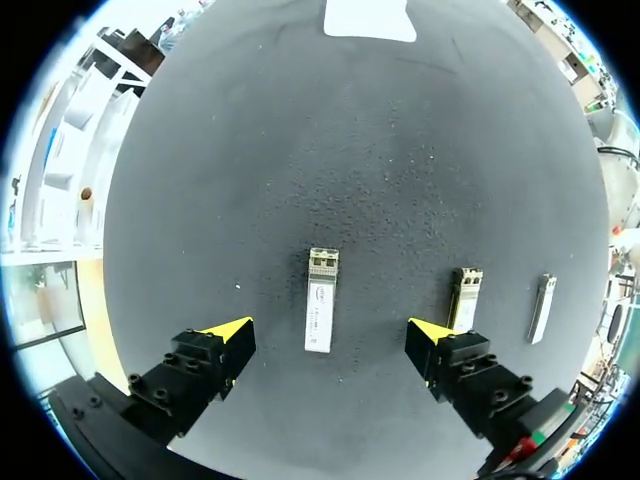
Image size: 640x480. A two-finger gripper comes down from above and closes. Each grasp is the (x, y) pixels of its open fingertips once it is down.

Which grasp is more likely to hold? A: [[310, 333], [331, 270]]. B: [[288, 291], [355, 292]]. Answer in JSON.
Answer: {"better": "B", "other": "too_narrow"}

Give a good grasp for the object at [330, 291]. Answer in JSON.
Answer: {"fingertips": [[287, 300], [354, 305]]}

